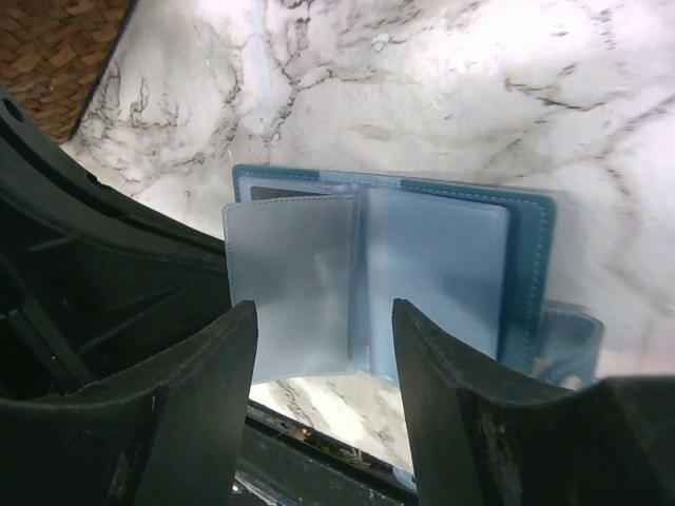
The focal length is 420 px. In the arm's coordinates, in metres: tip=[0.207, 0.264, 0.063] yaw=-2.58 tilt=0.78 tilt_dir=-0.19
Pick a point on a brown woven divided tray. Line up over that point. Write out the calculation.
Brown woven divided tray: pixel (57, 42)
Spot straight below the gripper: (378, 273)
Offset right in the image: about -0.182 m
Offset up in the image: about 0.100 m
Image right, in the arm's axes = (cos(yaw), sin(yaw)) = (cos(-2.58), sin(-2.58)) = (-0.846, -0.533)
Image up, in the arm's axes = (-sin(yaw), cos(yaw)) = (0.533, -0.846)
Move = offset right * image right + offset up * image up = -0.182 * (-0.846, -0.533) + 0.100 * (0.533, -0.846) = (0.207, 0.012) m
New position = tip + move = (0.207, 0.264) + (0.207, 0.012) = (0.414, 0.276) m
Distance to move = sqrt(0.207^2 + 0.012^2) = 0.207 m
Lined up already (within 0.02 m)? 0.207 >= 0.02, so no
